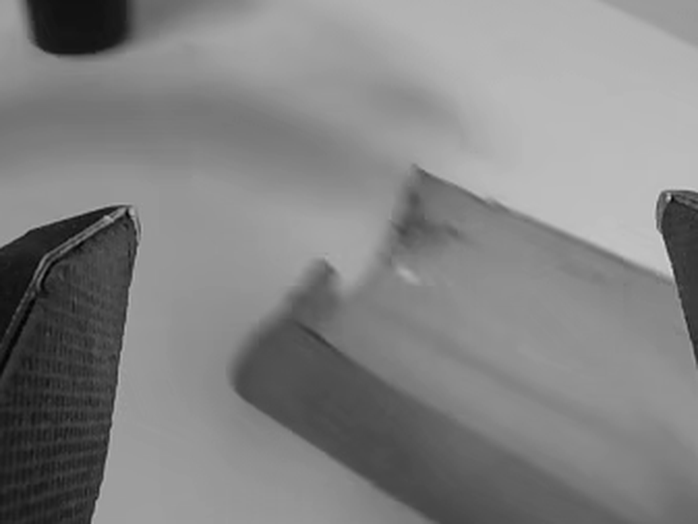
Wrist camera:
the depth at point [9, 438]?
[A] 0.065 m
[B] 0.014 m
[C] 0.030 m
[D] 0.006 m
A
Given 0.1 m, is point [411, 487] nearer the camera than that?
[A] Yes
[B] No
B
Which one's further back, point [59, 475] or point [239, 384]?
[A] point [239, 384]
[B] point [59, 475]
A
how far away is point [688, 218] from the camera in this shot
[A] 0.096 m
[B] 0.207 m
A
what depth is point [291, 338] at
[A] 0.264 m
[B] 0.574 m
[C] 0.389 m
A
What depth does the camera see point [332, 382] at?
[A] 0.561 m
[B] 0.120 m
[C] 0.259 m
C
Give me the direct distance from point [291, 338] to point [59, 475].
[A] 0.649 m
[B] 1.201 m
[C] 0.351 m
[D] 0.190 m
D
